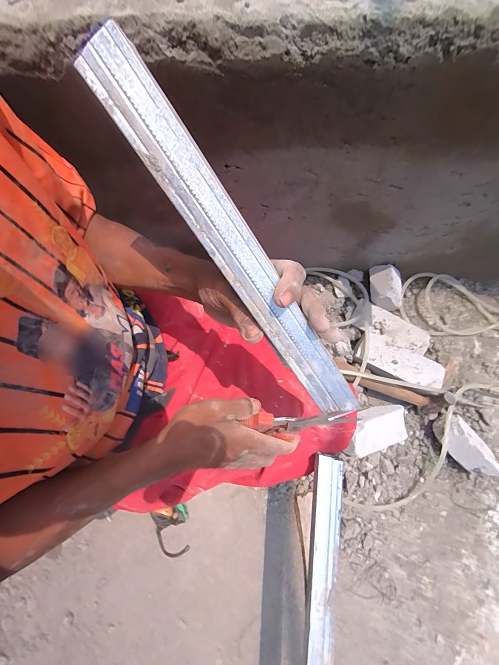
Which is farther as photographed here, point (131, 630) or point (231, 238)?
point (131, 630)

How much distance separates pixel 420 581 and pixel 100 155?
103.9 cm

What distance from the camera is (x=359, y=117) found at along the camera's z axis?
1.295 feet

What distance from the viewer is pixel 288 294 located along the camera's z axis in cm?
22.1

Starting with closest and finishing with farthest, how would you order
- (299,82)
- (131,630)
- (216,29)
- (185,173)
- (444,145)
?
1. (185,173)
2. (216,29)
3. (299,82)
4. (444,145)
5. (131,630)

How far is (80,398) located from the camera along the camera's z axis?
0.856 feet

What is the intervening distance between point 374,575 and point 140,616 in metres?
0.50

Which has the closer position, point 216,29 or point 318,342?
point 318,342

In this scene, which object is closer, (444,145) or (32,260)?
(32,260)

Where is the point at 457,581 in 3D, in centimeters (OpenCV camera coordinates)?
(44.8, 53.6, 60.6)

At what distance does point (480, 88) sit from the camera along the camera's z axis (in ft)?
1.18

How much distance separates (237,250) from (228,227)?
18 mm

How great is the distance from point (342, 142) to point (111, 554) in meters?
0.93

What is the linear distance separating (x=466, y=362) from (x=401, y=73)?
684mm

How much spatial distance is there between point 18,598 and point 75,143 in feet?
2.93

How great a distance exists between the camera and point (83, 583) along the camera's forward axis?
604 mm

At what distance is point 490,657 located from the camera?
56.7 cm

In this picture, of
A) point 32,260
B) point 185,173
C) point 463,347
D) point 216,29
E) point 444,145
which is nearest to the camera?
point 185,173

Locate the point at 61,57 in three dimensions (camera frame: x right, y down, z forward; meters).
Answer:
(-0.219, -0.321, 0.330)

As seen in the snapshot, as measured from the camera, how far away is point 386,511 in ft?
2.06

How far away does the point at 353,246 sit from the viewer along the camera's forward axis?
0.68m

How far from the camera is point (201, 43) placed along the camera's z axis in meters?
0.32

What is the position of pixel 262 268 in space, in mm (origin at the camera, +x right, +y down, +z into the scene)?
(11, -51, 226)
